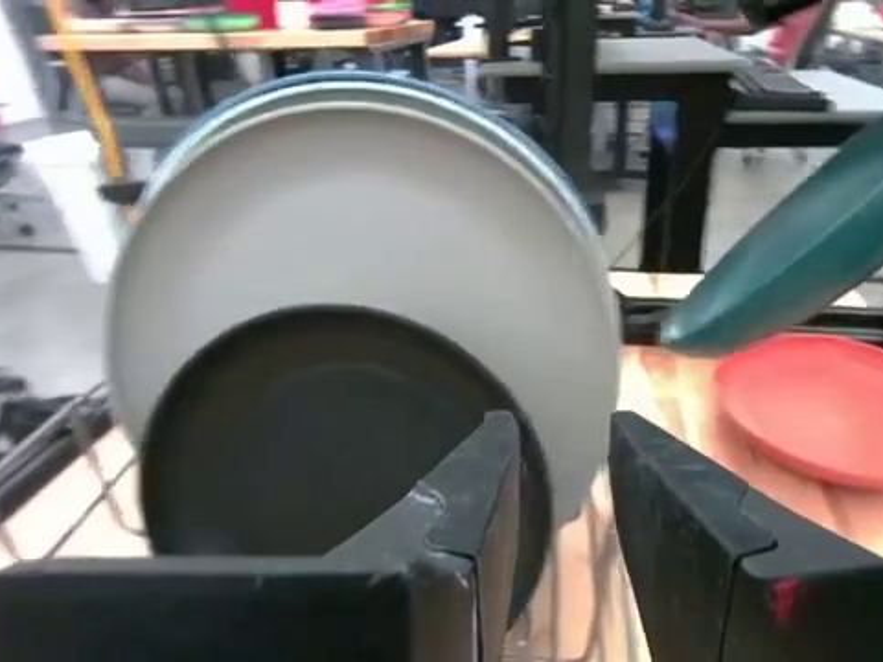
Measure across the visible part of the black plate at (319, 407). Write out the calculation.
True size ≈ 17.2 cm
Edge pixels: (147, 532), (434, 333)
Size in pixels = sqrt((434 - 147)^2 + (532 - 333)^2) = 349 px
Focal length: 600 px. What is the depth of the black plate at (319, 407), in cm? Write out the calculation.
Distance = focal length * true size / size in pixels = 600 * 17.2 / 349 = 29.6 cm
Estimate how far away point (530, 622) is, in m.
0.340
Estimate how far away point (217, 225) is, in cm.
29.0
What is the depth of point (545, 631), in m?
0.335
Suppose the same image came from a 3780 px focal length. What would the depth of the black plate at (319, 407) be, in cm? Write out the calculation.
Distance = focal length * true size / size in pixels = 3780 * 17.2 / 349 = 186.3 cm
